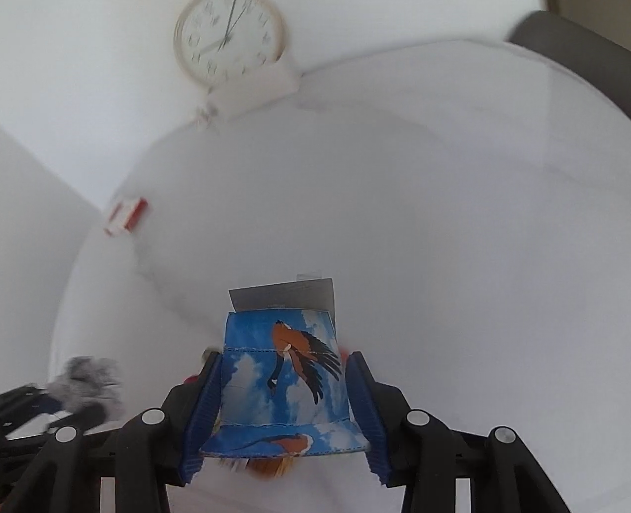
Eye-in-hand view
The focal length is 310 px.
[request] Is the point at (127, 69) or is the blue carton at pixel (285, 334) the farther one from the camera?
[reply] The point at (127, 69).
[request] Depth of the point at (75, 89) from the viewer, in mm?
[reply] 565 mm.
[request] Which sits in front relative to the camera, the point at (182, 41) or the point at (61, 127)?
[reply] The point at (182, 41).
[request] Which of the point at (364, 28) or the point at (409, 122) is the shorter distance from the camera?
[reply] The point at (409, 122).
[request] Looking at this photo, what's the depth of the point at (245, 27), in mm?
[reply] 489 mm.
